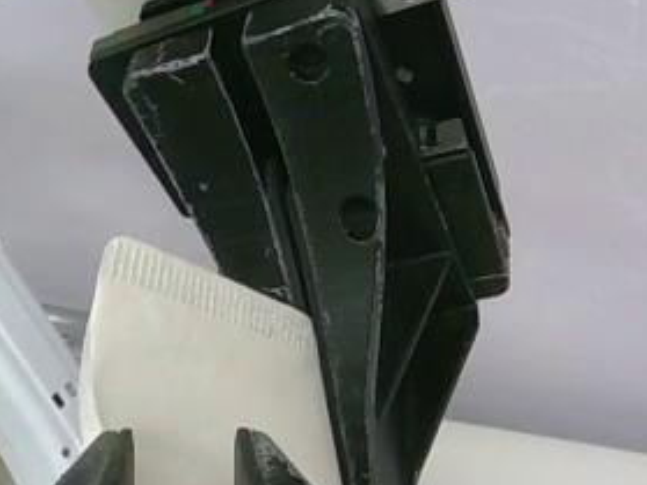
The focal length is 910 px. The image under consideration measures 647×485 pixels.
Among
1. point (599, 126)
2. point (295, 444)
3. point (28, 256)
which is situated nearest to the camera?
point (295, 444)

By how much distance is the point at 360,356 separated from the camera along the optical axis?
0.631 feet

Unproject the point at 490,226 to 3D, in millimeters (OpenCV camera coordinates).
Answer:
(40, -3, 232)

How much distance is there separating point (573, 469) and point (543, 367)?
9.4 centimetres

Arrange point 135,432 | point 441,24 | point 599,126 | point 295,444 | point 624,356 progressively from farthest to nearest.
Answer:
1. point 624,356
2. point 599,126
3. point 441,24
4. point 295,444
5. point 135,432

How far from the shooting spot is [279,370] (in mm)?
184

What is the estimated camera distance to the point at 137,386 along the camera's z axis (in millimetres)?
154

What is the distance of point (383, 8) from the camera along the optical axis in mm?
197

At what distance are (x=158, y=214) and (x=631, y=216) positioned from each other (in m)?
0.367

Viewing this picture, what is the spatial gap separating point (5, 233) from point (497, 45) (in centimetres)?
41.3

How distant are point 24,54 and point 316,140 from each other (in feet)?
1.759

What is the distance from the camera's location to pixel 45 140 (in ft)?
2.300

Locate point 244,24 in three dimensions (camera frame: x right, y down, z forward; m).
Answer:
(-0.016, -0.043, 0.187)

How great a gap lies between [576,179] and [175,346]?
0.603 m

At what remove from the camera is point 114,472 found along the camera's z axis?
11.5 cm

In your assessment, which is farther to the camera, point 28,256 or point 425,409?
point 28,256

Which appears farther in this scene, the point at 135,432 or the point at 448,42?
the point at 448,42

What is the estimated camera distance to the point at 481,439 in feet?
2.549

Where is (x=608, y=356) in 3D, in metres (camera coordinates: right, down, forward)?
(0.242, 0.099, 0.813)

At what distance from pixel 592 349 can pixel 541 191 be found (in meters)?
0.167

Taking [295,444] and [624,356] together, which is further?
[624,356]

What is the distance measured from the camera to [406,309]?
0.217 meters

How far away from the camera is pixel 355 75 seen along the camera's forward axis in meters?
0.182
